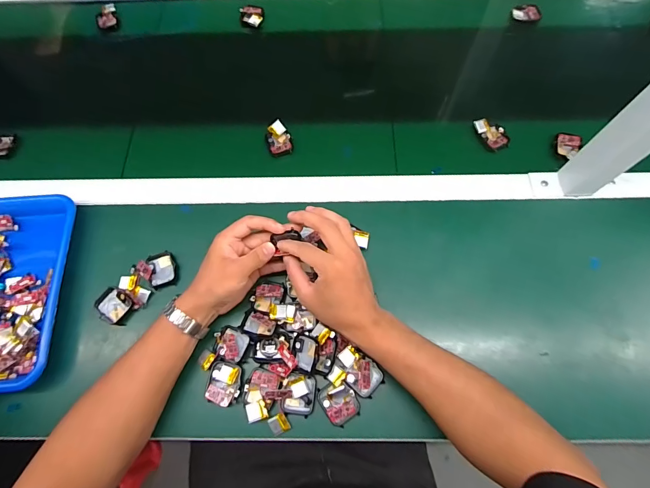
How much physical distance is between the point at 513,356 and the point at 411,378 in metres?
0.146

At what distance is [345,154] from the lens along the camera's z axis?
53.7 cm

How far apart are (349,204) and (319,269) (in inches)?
6.38

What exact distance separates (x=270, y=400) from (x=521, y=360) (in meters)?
0.298

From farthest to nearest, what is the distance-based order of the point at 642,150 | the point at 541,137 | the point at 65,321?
the point at 541,137, the point at 65,321, the point at 642,150

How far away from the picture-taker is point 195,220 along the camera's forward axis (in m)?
0.499

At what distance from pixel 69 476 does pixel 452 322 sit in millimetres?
428

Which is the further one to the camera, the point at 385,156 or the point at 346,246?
the point at 385,156

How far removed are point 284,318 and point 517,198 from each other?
35.9 centimetres

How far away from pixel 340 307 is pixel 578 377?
291 mm

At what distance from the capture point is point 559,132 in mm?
515

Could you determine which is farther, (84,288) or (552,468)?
(84,288)

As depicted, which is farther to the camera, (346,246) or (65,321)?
(65,321)

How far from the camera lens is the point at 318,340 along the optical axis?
406 mm

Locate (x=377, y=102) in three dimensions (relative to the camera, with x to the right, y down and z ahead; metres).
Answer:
(0.192, -0.517, 1.290)

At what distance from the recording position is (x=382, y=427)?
0.398m

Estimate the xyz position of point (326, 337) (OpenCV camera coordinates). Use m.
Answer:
(0.002, 0.109, 0.409)

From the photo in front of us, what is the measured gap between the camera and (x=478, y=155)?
1.712 ft

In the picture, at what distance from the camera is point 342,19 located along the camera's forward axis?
631mm

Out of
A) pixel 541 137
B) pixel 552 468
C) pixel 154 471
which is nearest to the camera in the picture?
pixel 552 468

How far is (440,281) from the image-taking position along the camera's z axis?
0.463 m

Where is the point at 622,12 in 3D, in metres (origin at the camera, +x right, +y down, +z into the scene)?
(0.513, -0.399, 0.608)

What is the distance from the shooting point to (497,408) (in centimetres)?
33.1
